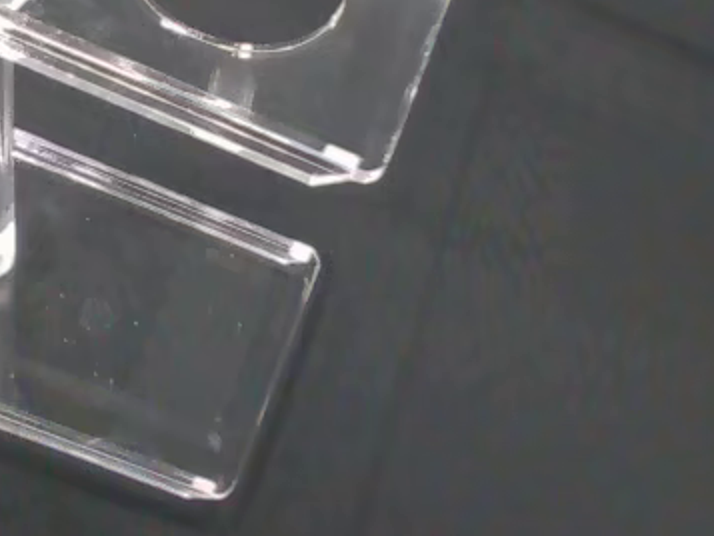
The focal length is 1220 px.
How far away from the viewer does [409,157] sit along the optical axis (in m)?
0.473

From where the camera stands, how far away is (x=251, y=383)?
414 millimetres

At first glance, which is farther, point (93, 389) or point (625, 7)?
point (625, 7)

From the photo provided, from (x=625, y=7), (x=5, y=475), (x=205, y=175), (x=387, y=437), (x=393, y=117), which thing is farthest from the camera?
(x=625, y=7)

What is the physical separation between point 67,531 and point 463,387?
5.56 inches

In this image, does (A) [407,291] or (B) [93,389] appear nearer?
(B) [93,389]

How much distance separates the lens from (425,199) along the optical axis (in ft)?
1.530

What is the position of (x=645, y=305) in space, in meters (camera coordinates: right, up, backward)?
(0.112, -0.014, -0.469)

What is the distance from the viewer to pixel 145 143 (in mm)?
447

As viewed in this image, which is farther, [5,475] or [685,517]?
[685,517]

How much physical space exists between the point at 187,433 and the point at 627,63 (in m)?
0.255

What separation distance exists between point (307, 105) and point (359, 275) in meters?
0.206

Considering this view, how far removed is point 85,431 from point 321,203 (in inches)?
4.75

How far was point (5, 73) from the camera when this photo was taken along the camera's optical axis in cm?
31.4

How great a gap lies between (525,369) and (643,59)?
0.546 feet

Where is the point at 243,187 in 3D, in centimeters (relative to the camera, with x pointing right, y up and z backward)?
(-4.2, 3.0, -44.9)

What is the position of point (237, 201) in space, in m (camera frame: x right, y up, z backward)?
(-0.043, 0.024, -0.446)

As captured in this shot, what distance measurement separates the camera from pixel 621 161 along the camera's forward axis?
0.499 metres

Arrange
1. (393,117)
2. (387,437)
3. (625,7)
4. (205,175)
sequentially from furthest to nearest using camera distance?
1. (625,7)
2. (205,175)
3. (387,437)
4. (393,117)

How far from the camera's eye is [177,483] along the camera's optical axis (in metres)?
0.393

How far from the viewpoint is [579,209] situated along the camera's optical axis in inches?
18.97

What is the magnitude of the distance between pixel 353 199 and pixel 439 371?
0.074 m

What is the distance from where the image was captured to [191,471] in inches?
15.59
